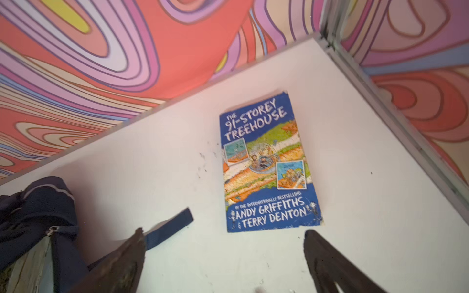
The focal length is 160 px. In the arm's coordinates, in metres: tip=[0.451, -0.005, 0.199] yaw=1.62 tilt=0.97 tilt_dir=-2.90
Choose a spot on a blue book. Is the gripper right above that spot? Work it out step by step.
Blue book: at (271, 199)
Going straight down, the gripper lands at: (261, 239)
Gap right in the picture: about 0.022 m
Gap up in the picture: about 0.049 m
Picture right, in the arm's axes = (cos(yaw), sin(yaw)) = (cos(1.62), sin(1.62)) = (-0.049, 0.999)
Picture up, in the arm's axes = (-sin(yaw), cos(yaw)) = (-0.999, -0.049)
Move = gap right * picture right + gap up * picture up = 0.022 * (-0.049, 0.999) + 0.049 * (-0.999, -0.049) = (-0.050, 0.020) m
Goal = tip + move = (0.451, -0.005) + (-0.050, 0.020) = (0.401, 0.015) m
Distance to move = sqrt((-0.050)^2 + 0.020^2) = 0.054 m
Lined up (within 0.02 m)? 0.054 >= 0.02, so no
